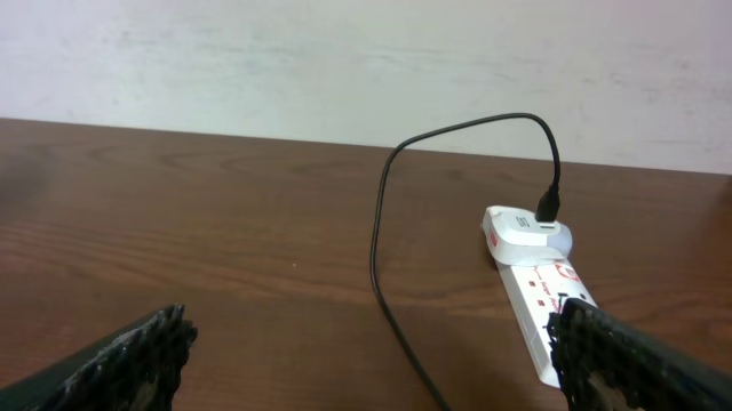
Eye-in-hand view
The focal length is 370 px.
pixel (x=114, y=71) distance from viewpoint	57.5 centimeters.
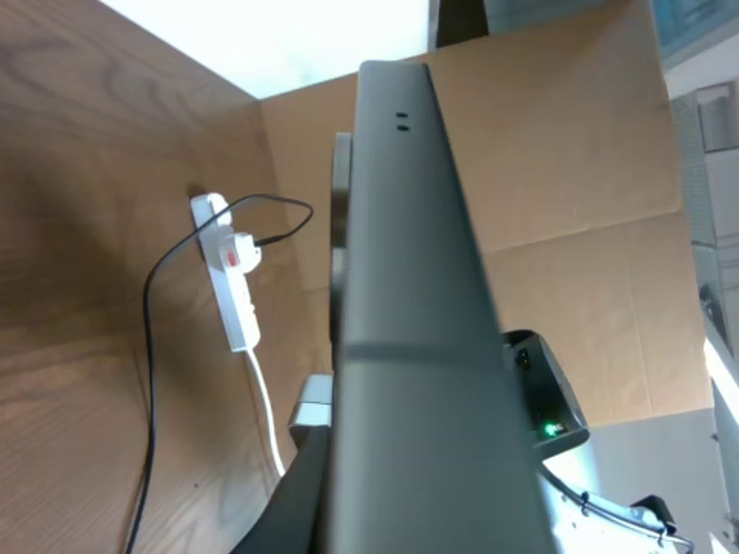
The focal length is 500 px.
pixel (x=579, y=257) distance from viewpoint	100.8 centimeters.
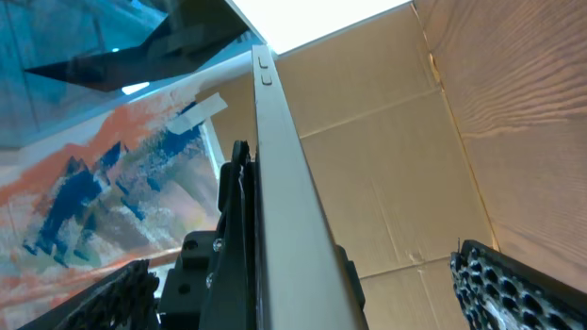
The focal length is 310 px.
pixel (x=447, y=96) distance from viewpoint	70.6 centimeters.
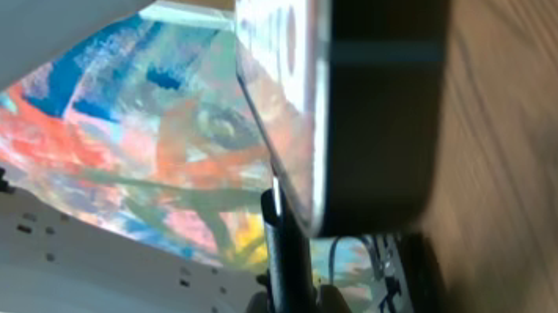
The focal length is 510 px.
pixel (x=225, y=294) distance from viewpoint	35.0 centimeters.
